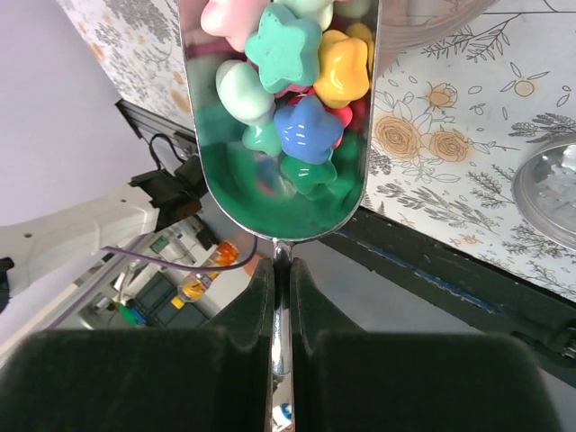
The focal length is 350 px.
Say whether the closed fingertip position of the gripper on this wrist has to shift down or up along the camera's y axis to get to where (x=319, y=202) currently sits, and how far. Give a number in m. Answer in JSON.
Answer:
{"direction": "up", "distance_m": 0.026}

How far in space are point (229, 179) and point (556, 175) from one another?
196mm

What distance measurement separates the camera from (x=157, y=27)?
40.8cm

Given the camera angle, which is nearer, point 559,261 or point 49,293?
point 559,261

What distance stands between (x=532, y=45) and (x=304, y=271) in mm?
160

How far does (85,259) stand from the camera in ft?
2.733

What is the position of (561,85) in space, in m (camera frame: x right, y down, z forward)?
(0.136, -0.067, 0.174)

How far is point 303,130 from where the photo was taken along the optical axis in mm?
113

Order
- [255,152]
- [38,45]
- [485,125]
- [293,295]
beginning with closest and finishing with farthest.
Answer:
1. [293,295]
2. [255,152]
3. [485,125]
4. [38,45]

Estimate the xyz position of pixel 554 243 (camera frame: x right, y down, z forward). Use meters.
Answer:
(0.187, 0.016, 0.245)

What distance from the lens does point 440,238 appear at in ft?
1.076

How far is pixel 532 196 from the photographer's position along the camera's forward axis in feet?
0.743

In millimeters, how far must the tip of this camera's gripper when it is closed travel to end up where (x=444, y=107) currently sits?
159

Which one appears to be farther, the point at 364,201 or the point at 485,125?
the point at 364,201

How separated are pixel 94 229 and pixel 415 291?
40.4 cm

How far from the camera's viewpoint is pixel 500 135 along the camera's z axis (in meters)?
0.214

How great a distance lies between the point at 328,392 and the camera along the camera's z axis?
1.28 inches

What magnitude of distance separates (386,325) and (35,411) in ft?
2.041

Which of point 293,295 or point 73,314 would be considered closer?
point 293,295

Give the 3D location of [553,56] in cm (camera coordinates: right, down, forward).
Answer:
(12.7, -7.8, 16.7)

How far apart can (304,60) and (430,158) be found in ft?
0.635

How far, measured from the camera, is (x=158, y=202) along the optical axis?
0.505m

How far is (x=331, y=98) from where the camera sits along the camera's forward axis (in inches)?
4.43

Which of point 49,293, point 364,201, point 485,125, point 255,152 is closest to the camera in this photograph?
point 255,152

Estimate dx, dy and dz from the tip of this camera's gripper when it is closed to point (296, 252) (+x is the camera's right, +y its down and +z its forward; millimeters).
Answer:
(17, 40, 504)

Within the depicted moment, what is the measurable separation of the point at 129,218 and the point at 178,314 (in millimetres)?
2490

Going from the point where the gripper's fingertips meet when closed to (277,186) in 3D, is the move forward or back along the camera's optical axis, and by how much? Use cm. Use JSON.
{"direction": "back", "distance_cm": 2.1}
